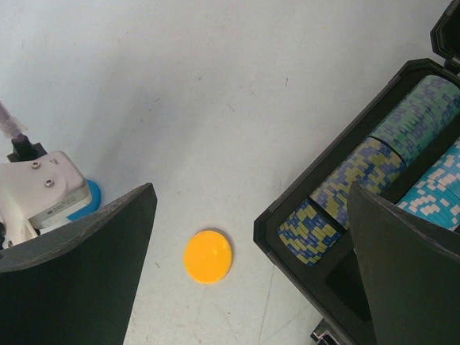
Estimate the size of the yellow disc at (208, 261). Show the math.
Real size ≈ 5.0 cm
Edge pixels: (208, 230), (208, 283)
Size in the image = 283 - 230 = 53 px
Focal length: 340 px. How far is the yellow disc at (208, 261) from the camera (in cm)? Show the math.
Depth = focal length · real size / size in the image = 340 · 5.0 / 53 = 32.1 cm
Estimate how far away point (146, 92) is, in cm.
41.8
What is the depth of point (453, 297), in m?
0.072
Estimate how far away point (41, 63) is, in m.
0.488
